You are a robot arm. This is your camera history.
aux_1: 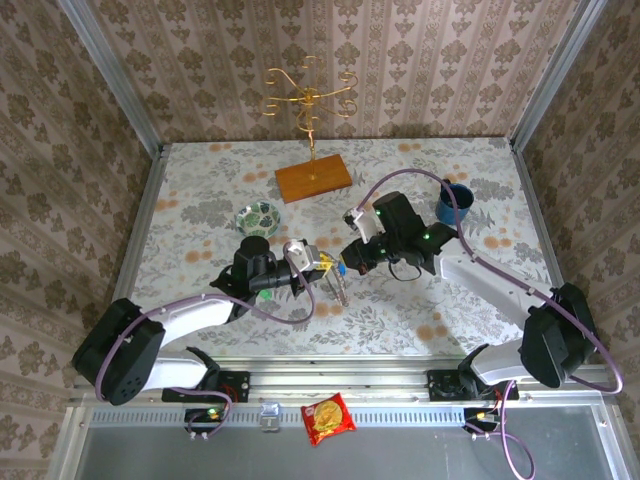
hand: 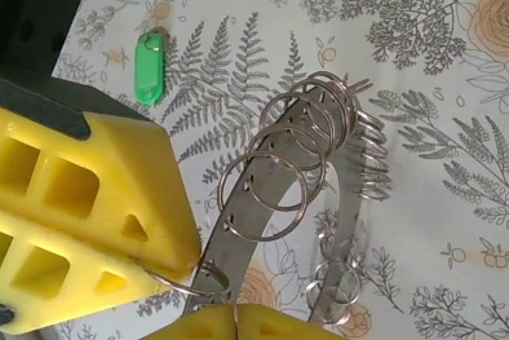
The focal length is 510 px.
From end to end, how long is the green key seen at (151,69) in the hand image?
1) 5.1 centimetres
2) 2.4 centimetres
1
